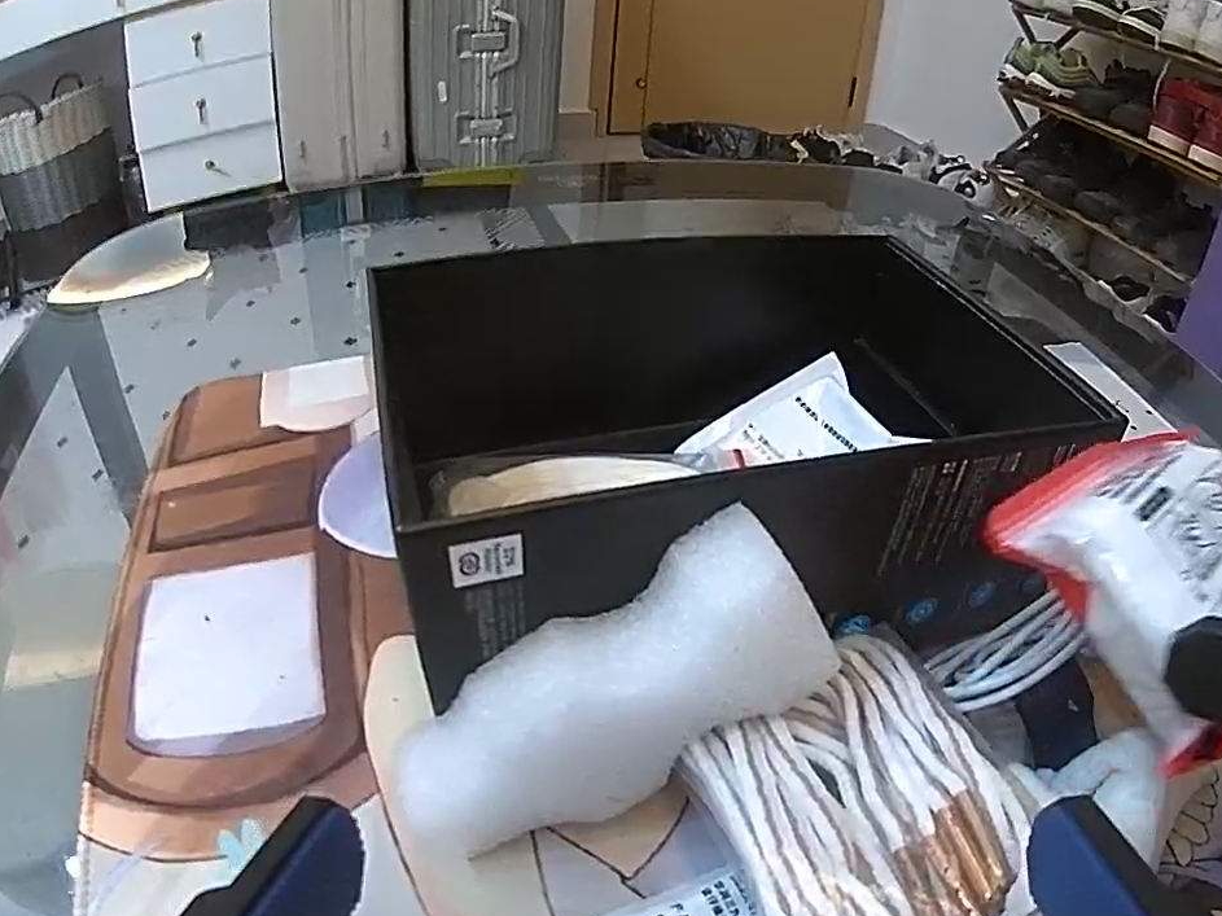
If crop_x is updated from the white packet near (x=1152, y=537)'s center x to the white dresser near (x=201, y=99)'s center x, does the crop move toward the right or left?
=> left
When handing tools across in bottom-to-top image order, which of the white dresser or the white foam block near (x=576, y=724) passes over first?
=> the white foam block
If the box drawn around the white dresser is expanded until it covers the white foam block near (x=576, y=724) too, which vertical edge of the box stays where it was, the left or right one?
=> left
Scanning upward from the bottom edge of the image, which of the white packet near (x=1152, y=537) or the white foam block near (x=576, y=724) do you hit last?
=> the white packet
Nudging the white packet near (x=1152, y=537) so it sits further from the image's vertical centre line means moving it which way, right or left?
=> right
